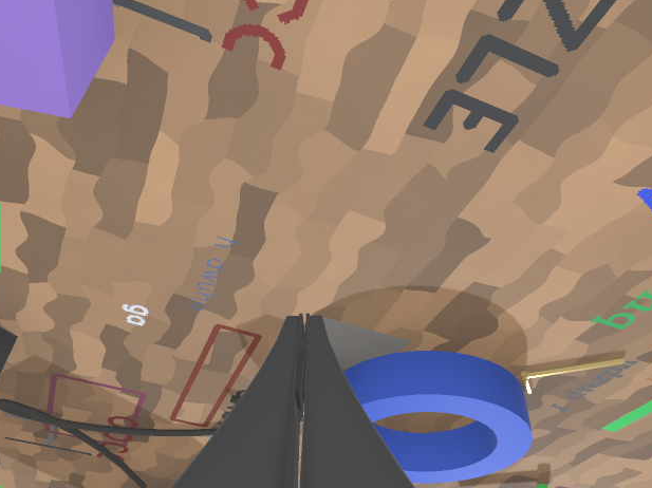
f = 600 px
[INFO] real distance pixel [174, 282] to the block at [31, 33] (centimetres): 14.5
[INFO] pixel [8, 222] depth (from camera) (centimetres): 24.1
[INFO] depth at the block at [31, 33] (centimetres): 13.6
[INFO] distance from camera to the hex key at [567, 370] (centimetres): 29.7
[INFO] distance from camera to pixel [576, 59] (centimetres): 17.5
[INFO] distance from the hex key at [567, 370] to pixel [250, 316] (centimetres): 16.0
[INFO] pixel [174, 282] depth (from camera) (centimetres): 26.5
